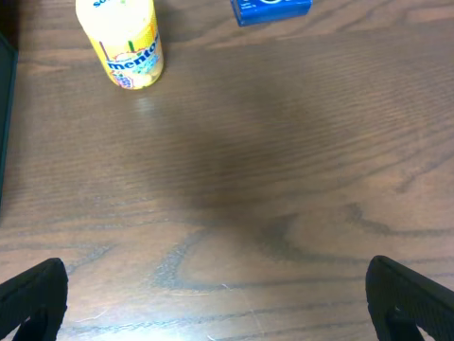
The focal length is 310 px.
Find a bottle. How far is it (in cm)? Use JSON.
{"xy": [118, 24], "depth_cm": 21.8}
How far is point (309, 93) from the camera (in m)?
0.303
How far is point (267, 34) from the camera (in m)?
0.321
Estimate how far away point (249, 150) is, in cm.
28.5
